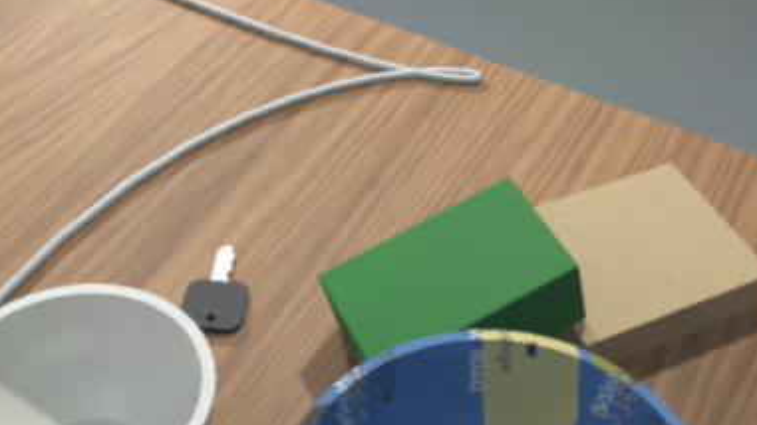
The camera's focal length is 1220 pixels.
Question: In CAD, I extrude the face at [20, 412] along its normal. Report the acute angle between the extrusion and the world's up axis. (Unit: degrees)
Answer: 44

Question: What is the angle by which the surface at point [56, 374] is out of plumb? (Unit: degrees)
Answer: 40

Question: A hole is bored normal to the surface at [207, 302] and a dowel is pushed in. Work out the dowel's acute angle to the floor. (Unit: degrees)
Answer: 90

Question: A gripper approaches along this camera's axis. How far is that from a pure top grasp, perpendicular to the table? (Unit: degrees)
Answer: 45

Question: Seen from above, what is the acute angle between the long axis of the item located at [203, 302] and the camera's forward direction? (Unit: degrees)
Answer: 3

